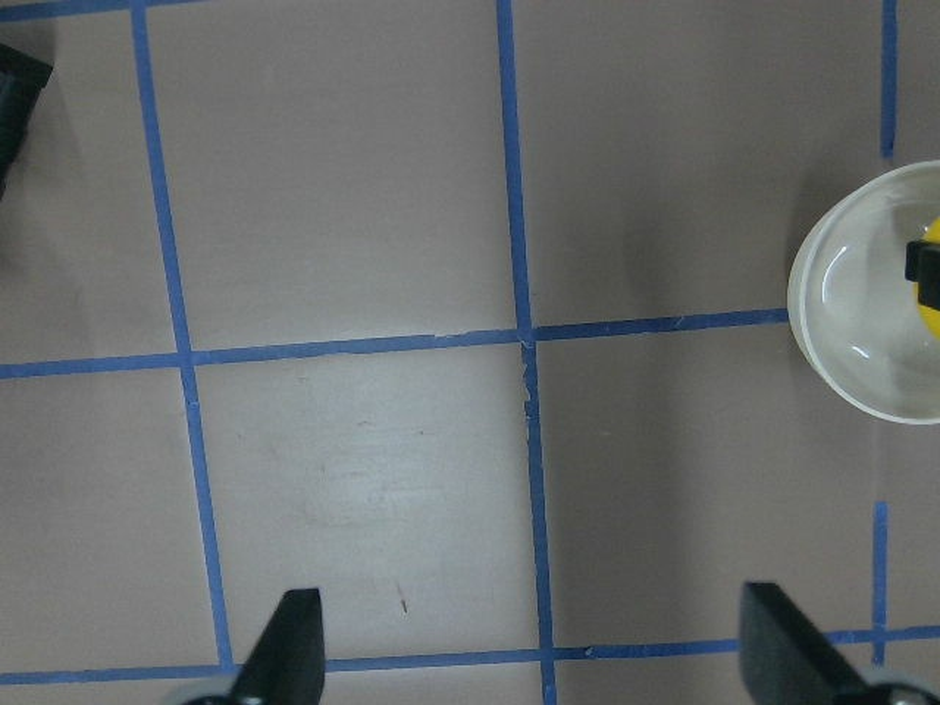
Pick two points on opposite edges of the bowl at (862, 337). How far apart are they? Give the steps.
True size ≈ 12.9 cm
Edge pixels: (863, 185), (863, 410)
Size in the image = 410 - 185 = 225 px
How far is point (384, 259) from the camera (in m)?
0.466
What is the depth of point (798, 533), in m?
0.484
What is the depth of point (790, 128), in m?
0.445
